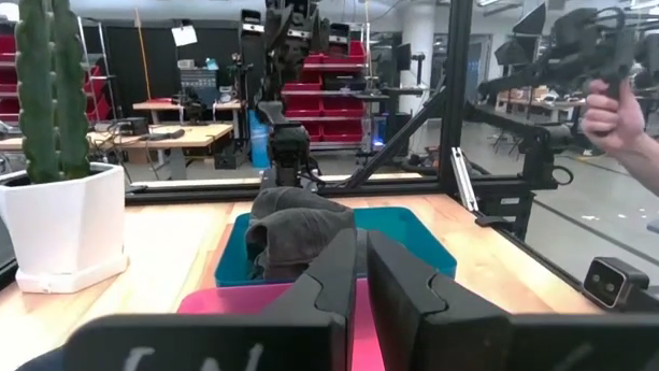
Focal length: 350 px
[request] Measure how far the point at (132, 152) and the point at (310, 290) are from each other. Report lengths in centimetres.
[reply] 269.6 cm
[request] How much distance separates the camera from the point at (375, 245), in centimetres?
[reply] 9.2 cm
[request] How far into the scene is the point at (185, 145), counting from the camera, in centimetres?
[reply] 196.6 cm
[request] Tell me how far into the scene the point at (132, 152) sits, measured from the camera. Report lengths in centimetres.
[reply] 238.6 cm
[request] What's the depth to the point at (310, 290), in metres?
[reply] 0.066 m
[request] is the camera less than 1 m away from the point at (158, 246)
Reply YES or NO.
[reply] YES
